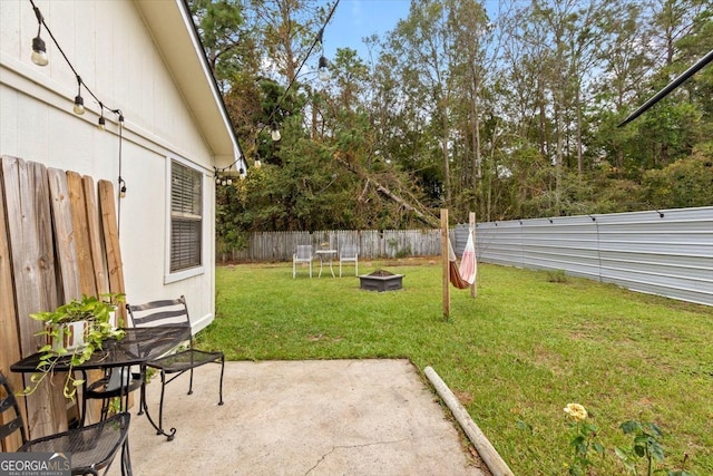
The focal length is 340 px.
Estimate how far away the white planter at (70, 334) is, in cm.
159.5
